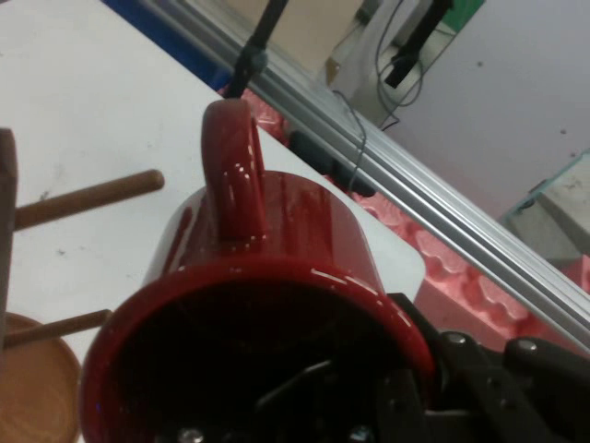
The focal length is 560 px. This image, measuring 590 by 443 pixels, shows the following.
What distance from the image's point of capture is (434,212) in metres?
0.909

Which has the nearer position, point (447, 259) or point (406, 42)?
point (447, 259)

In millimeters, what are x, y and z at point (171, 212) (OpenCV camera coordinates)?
(-133, -9, 598)

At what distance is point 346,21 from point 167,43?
1.058ft

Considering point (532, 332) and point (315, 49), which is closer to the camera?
point (315, 49)

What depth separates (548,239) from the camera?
1.803 metres

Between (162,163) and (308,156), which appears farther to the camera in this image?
(308,156)

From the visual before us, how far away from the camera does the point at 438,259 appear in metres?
1.078

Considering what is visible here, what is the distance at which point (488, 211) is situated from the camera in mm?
1115

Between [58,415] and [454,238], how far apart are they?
0.672 metres

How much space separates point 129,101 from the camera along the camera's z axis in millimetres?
657

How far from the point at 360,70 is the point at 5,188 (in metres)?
0.931

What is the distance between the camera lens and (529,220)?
182.0 centimetres

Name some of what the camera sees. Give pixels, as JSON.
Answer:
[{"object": "red mug", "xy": [267, 304]}]

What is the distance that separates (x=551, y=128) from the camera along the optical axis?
3.203 ft

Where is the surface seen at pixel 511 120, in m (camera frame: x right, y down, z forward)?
(0.382, -0.178, 0.995)

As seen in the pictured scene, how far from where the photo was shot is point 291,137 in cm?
99.8

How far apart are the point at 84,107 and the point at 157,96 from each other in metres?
0.091
